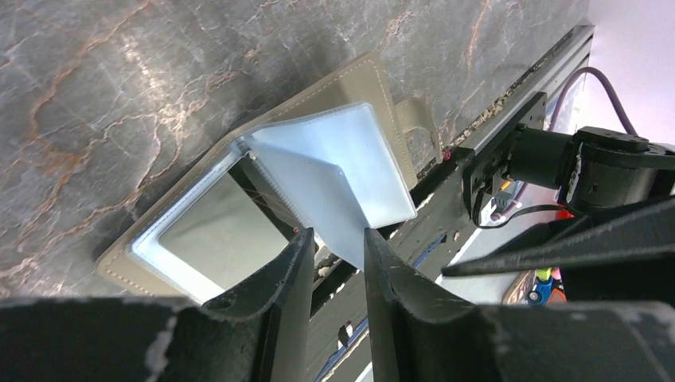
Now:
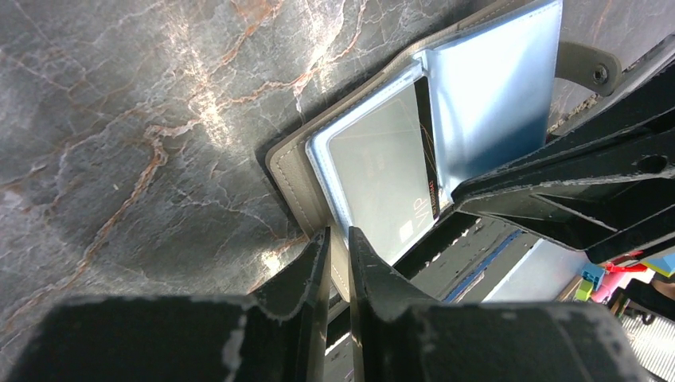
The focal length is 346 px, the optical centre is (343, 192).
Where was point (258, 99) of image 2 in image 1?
[90, 224]
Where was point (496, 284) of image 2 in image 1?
hidden
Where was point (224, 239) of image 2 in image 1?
hidden
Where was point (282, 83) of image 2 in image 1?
[111, 206]
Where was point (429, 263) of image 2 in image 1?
[333, 294]
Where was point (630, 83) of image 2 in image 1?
[535, 83]
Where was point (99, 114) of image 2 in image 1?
out of view
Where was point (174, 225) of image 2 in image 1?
hidden
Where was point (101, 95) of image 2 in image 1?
out of view
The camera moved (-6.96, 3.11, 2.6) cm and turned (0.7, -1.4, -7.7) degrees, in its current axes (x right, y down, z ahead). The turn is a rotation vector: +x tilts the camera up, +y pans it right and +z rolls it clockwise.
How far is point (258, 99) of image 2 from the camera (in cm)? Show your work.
In image 1: (90, 224)
Lens distortion: small
Without the rotation = (90, 224) rotated by (-0.7, 1.4, 7.7) degrees = (100, 195)
Shift in x = 100 - 258 = -158 px
Pixels from centre = 100 - 343 = -243 px
Depth = (focal length * move right - pixels from centre * move ahead) / shift = (346 * (-6.96) - (-243) * 2.6) / (-158) = (-2408.16 - (-631.8)) / (-158) = -1776.36 / (-158) = 11.2 cm
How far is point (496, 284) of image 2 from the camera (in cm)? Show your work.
In image 1: hidden, so can't triangulate
Depth by eye ~ 33.9 cm
